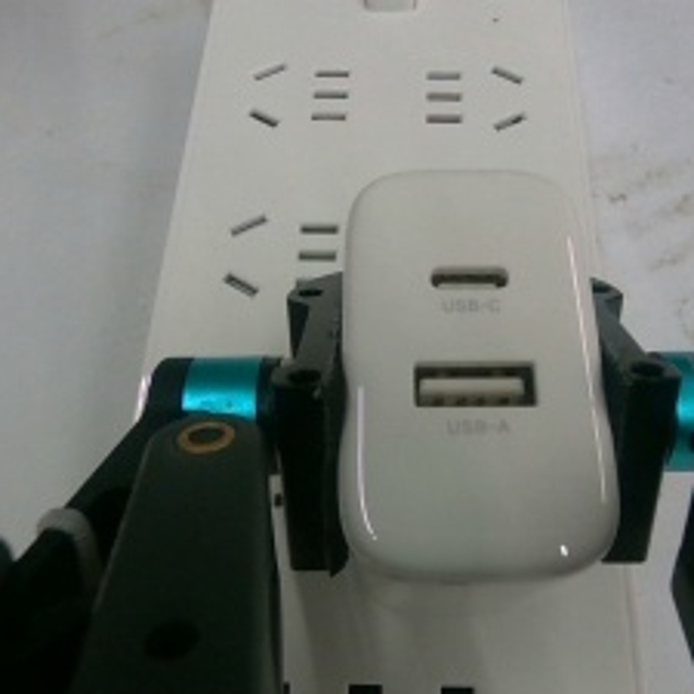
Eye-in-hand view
Query: Measure the width of the UGREEN charger at (479, 467) from the image. In mm, please. Answer in JSON.
Result: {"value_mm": 34}
Query: I need to know which of the power strip at (353, 97) and the UGREEN charger at (479, 467) is farther from the camera. Answer in JSON.
Result: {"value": "power strip"}
